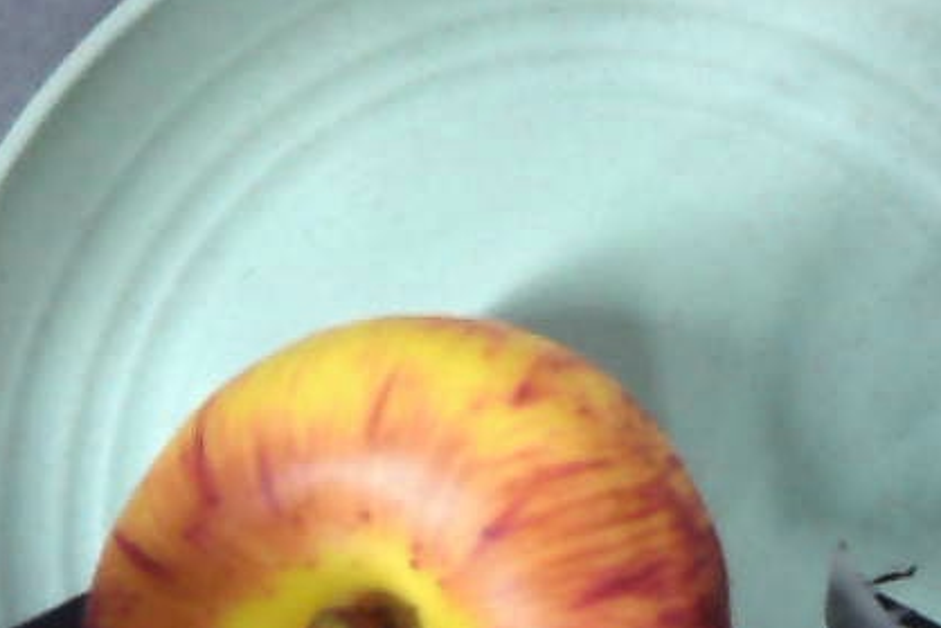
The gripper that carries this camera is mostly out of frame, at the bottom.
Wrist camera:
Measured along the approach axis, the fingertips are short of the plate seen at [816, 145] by 3 cm.
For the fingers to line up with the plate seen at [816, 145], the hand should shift 5 cm right.
